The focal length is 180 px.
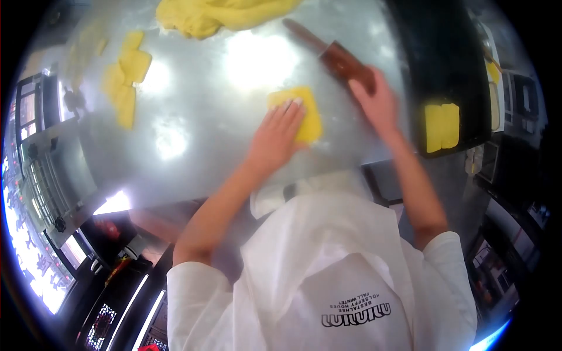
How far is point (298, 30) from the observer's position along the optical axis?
0.26m

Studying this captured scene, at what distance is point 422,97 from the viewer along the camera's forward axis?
329mm

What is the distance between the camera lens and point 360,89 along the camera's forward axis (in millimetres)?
295

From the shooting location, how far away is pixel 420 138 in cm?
35.7

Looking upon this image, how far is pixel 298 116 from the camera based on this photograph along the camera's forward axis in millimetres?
370

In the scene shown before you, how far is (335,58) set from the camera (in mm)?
276

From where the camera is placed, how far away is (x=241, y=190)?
35.4cm

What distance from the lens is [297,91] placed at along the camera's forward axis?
1.194ft

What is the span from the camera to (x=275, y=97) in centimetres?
36.3
